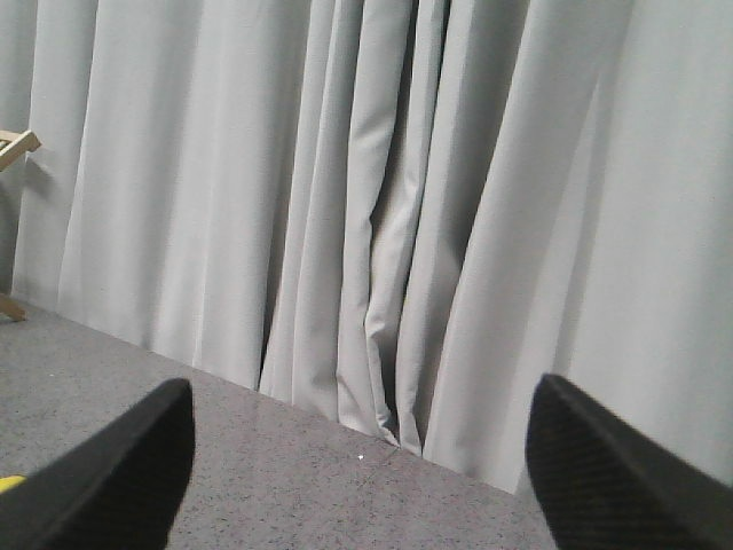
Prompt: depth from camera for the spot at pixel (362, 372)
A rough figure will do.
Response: Approximately 66 centimeters

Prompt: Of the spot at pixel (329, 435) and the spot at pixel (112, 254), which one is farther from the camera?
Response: The spot at pixel (112, 254)

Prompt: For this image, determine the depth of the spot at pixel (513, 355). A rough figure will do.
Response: Approximately 61 centimeters

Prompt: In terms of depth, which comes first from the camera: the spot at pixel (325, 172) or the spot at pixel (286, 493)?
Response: The spot at pixel (286, 493)

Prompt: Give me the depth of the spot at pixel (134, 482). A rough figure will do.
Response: Approximately 9 centimeters

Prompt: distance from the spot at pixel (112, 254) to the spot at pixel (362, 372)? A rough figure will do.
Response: Approximately 42 centimeters

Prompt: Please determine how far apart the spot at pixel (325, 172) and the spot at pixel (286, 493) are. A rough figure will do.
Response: Approximately 34 centimeters

